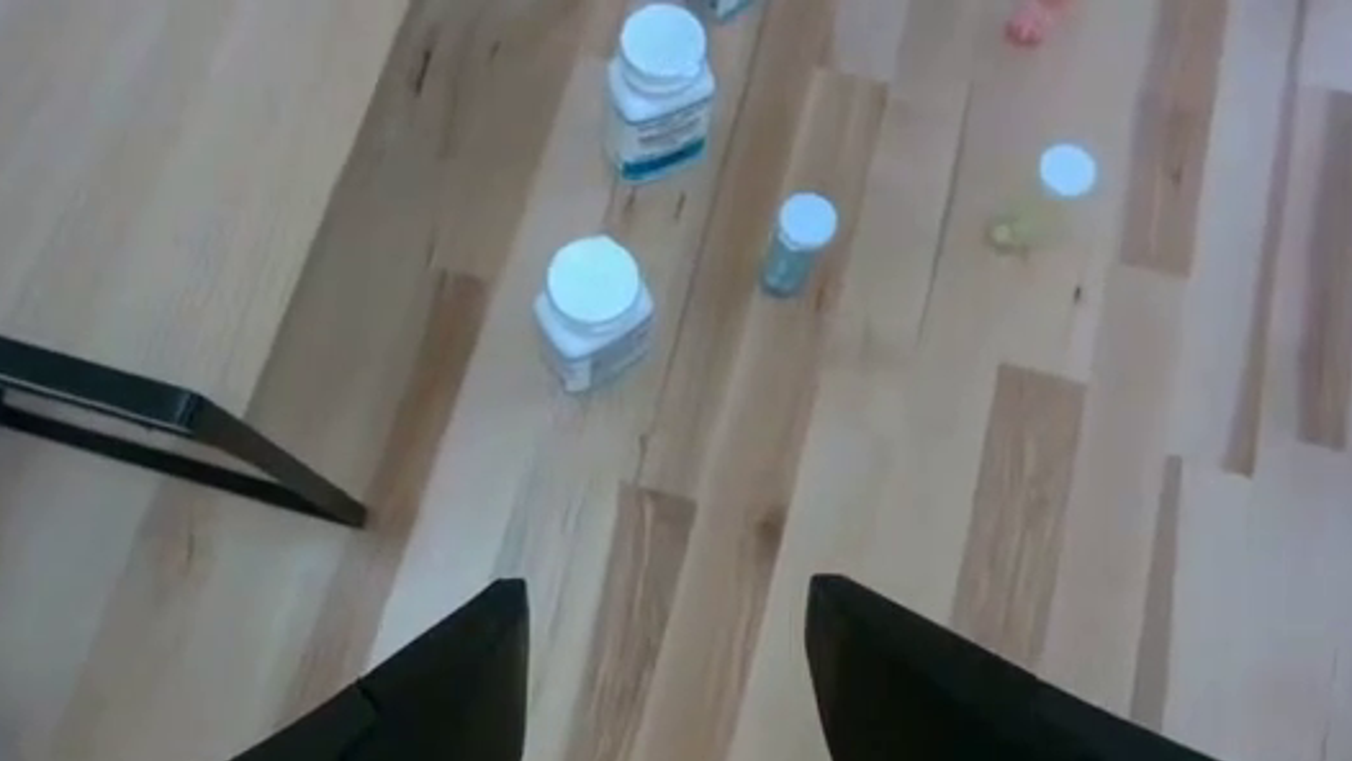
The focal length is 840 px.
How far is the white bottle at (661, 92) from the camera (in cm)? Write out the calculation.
True size: about 5.1 cm
Endpoints: (607, 92), (713, 92)
Apparent size = 713 - 607 = 106 px
Distance from the camera = focal length * true size / apparent size = 840 * 5.1 / 106 = 40.4 cm
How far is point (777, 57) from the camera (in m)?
0.47
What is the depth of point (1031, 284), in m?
0.44
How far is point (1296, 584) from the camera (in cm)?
40.6
